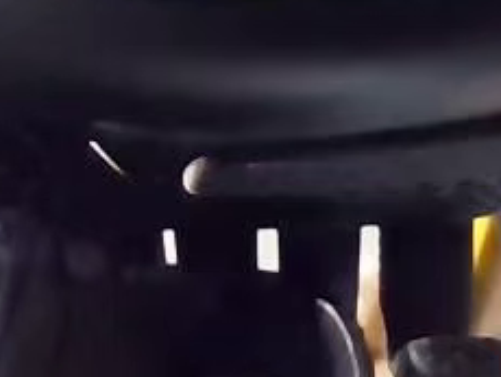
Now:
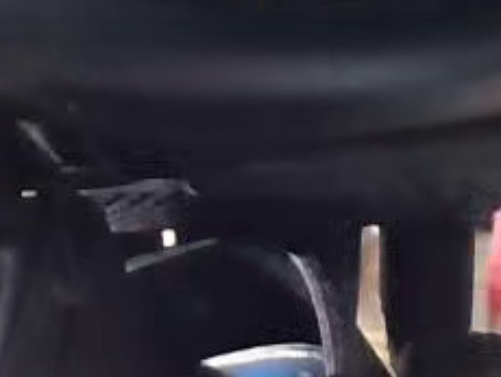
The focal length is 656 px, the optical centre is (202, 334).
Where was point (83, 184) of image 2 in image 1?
on the gripper
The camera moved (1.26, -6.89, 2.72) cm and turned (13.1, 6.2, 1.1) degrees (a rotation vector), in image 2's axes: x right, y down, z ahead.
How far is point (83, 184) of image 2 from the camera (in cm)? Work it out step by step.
Match in image 1: it moves with the camera, so can't triangulate
Depth ≈ 6.6 cm
